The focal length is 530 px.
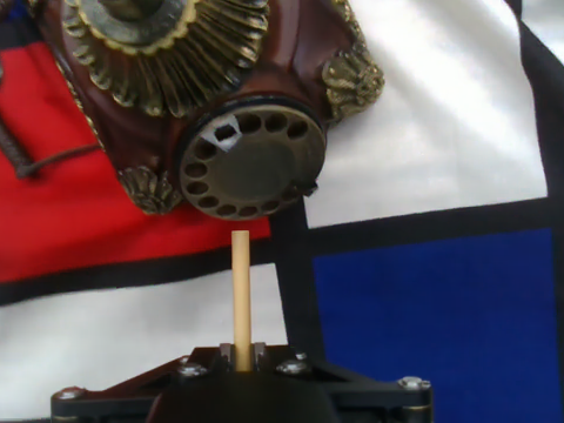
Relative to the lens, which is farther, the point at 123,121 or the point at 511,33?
the point at 511,33

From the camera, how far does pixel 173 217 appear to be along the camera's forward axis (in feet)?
1.243

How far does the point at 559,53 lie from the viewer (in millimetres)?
348

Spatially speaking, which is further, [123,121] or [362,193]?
[362,193]

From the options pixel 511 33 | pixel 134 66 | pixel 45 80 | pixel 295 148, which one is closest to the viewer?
pixel 134 66

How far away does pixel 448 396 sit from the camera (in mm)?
394

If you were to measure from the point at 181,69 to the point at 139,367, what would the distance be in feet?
0.819

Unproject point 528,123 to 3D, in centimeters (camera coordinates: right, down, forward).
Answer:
(16.0, -5.7, 35.7)

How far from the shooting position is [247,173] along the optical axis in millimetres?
288

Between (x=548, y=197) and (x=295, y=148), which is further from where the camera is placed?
(x=548, y=197)

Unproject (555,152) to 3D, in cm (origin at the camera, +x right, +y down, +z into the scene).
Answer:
(17.8, -3.9, 36.0)

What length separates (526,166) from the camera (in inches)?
14.26

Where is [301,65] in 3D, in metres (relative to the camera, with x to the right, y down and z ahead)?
(0.011, -0.083, 0.302)

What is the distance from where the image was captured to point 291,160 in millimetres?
290

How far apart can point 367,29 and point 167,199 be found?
172 millimetres

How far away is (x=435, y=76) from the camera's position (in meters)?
0.356

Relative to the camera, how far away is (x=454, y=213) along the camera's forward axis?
37.1cm

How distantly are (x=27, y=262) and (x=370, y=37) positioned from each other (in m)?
0.295

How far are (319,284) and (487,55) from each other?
0.189m

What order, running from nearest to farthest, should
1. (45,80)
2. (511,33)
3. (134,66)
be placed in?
(134,66), (511,33), (45,80)

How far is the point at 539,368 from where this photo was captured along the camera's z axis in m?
0.386

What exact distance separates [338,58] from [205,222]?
0.147 m

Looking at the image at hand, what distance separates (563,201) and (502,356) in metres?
0.115
